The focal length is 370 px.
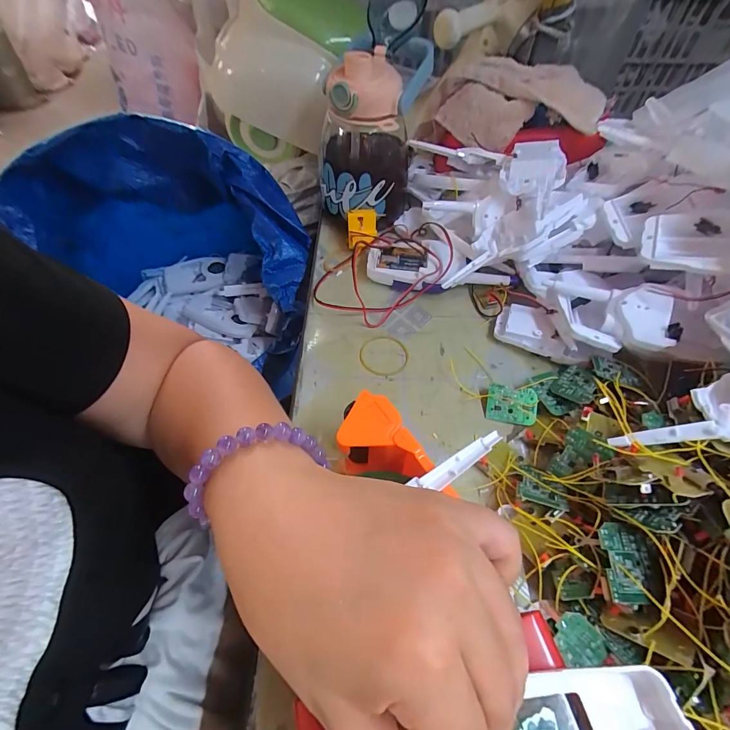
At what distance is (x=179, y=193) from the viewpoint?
51.3cm

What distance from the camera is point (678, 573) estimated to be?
0.208 metres

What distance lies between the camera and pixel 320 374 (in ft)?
1.183

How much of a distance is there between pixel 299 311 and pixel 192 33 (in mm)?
1370

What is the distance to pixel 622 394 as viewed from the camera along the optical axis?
1.025ft

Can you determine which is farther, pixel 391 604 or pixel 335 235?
pixel 335 235

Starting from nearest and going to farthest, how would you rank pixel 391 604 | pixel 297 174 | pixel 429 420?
pixel 391 604 → pixel 429 420 → pixel 297 174

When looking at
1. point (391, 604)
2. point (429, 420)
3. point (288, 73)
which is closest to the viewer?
point (391, 604)

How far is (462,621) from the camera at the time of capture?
0.110 metres

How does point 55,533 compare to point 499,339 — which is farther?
point 499,339

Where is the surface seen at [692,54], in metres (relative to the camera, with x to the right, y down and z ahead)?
(0.794, -0.752, 0.904)

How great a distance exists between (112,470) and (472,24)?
2.088 ft

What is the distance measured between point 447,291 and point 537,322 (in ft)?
0.343

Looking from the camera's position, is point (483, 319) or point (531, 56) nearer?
point (483, 319)

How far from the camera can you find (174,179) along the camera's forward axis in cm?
48.1

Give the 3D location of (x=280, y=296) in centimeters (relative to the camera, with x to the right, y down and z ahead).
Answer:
(-10.6, -8.6, 46.7)

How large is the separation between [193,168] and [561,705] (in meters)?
0.570

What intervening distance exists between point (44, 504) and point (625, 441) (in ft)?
1.082

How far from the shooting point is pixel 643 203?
13.76 inches

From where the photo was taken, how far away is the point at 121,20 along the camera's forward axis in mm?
1179

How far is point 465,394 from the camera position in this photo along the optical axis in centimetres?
35.2

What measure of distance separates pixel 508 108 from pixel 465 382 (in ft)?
1.085

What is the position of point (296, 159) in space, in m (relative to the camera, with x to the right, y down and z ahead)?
(-0.121, -0.361, 0.657)
